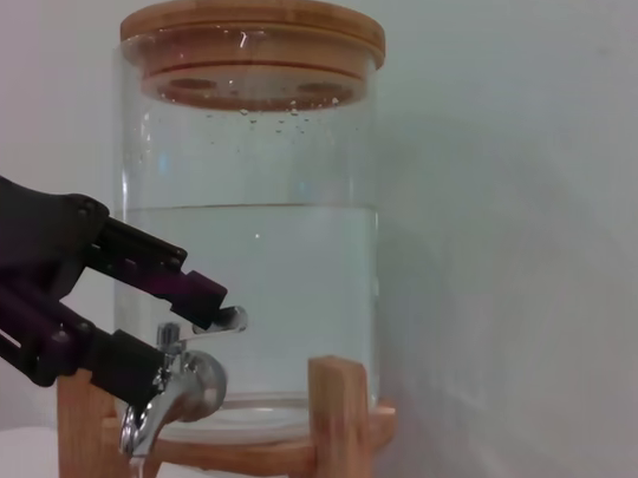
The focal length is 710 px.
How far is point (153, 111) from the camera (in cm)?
37.9
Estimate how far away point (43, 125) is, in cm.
79.2
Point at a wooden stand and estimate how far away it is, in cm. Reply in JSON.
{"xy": [343, 442], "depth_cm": 33.5}
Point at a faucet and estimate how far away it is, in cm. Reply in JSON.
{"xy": [190, 382], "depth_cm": 33.6}
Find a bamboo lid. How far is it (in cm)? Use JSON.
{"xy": [253, 52], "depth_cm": 36.0}
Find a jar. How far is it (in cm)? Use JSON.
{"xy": [245, 137], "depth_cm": 36.6}
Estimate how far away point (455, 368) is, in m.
0.488
